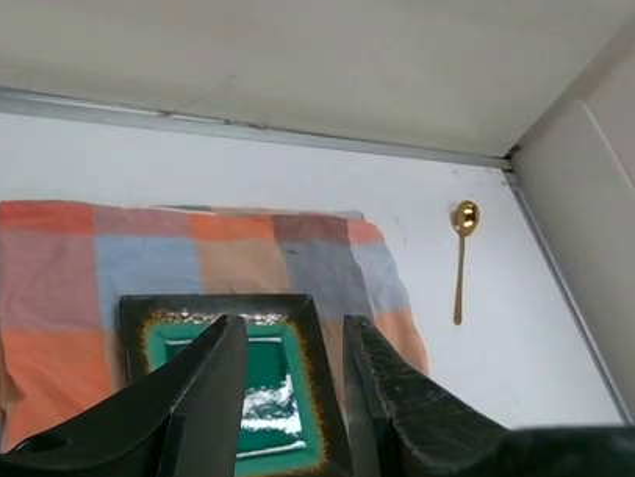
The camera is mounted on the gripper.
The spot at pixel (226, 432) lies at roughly 4.8 in from the camera.
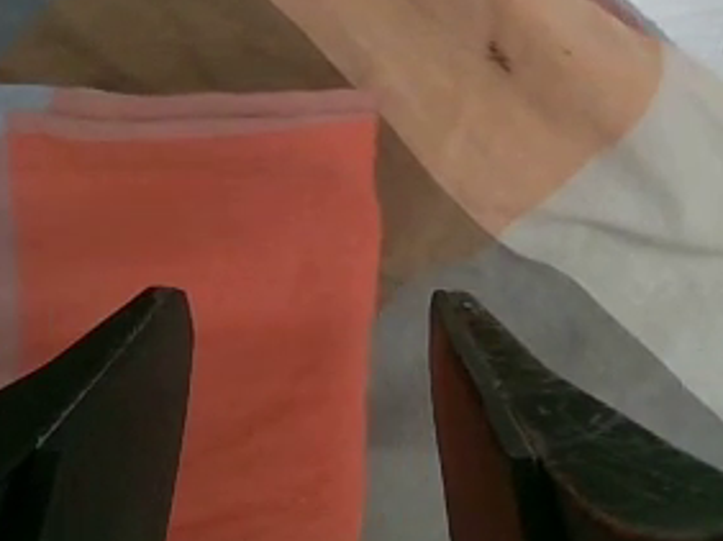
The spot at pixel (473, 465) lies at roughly 4.1 in from the camera.
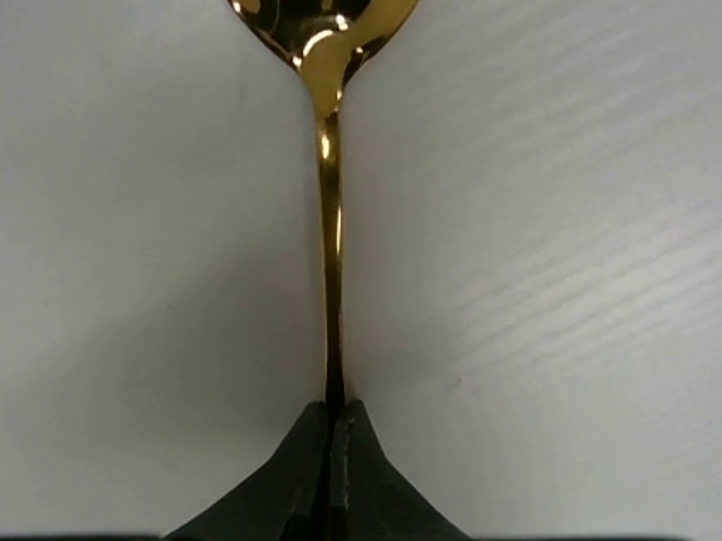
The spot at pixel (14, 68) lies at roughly 4.7 in from the camera.
